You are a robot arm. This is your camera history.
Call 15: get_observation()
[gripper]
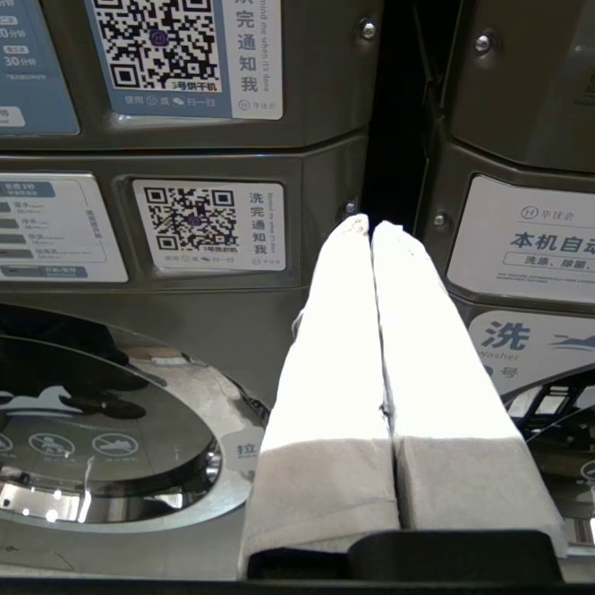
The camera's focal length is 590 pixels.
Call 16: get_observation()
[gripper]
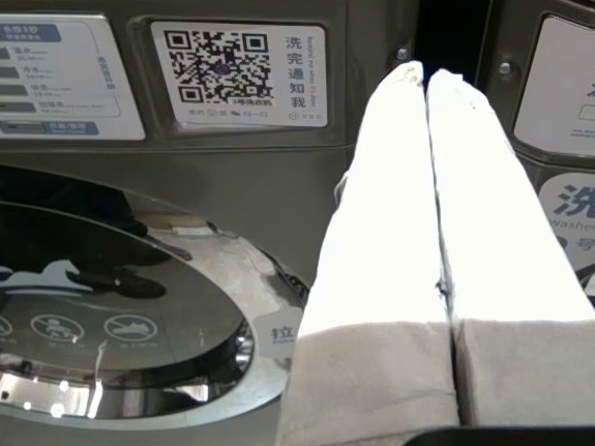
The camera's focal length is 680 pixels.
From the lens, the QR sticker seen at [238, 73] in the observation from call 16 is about 0.414 m away.
